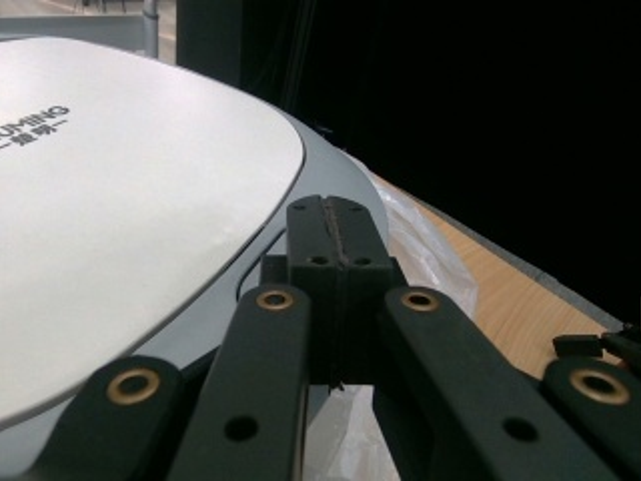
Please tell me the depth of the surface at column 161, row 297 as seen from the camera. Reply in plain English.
Looking through the camera, the surface at column 161, row 297 is about 97 mm away.

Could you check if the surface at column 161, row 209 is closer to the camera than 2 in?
no

